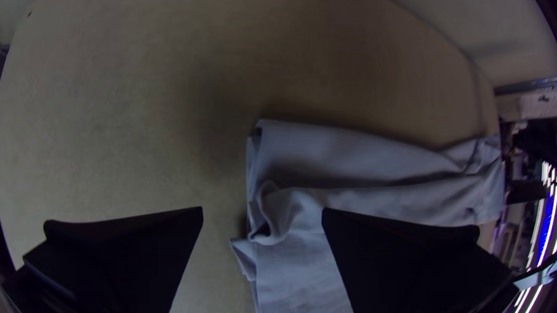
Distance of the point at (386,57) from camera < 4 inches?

no

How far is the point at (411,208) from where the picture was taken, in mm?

approximately 194 millimetres

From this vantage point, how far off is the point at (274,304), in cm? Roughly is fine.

approximately 15 centimetres

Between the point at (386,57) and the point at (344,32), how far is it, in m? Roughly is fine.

approximately 0.06 metres

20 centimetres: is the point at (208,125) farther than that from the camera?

no

